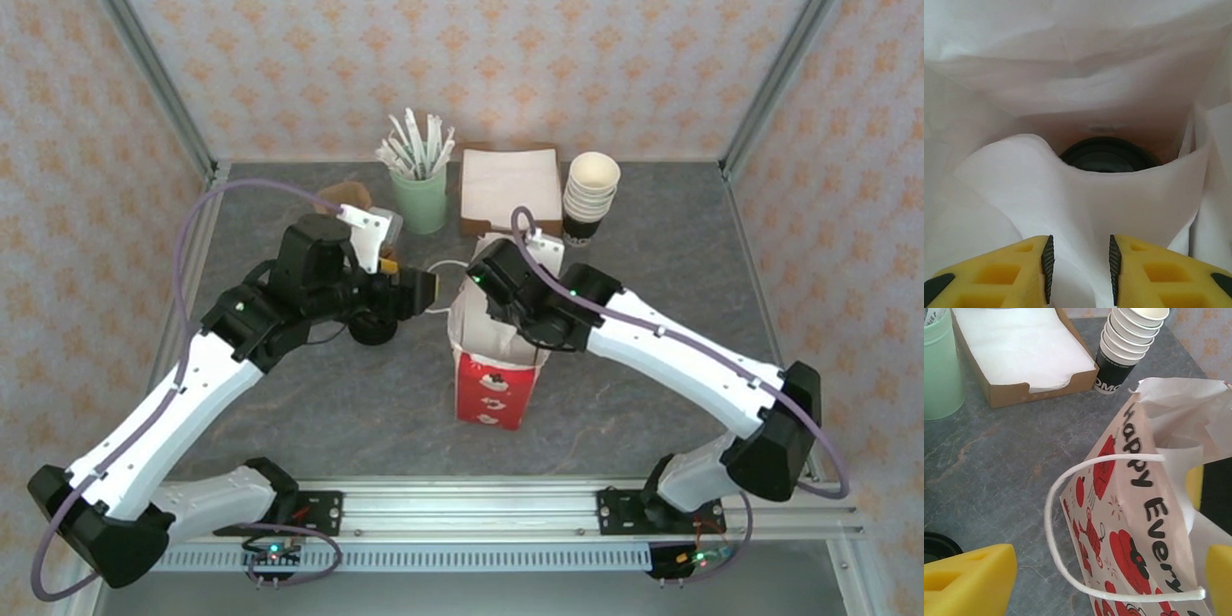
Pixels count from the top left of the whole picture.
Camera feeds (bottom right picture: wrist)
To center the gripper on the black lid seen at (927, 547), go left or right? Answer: left
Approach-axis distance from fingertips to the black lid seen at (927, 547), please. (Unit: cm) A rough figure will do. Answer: 14
